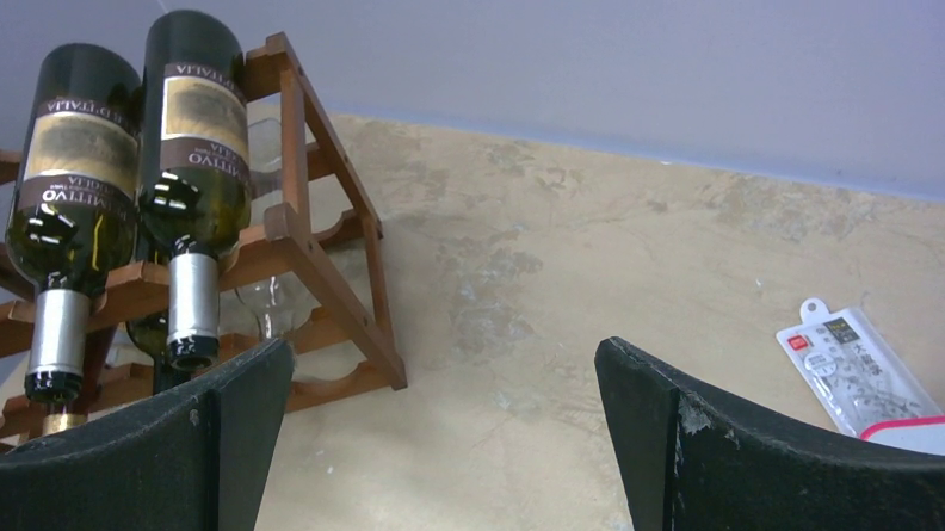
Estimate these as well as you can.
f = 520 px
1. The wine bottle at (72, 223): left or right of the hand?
left
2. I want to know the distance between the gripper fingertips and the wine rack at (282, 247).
21.0 centimetres
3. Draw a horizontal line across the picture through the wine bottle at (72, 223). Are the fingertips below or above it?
below
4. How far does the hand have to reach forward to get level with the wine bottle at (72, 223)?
17.0 centimetres
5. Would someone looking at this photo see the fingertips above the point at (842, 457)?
yes
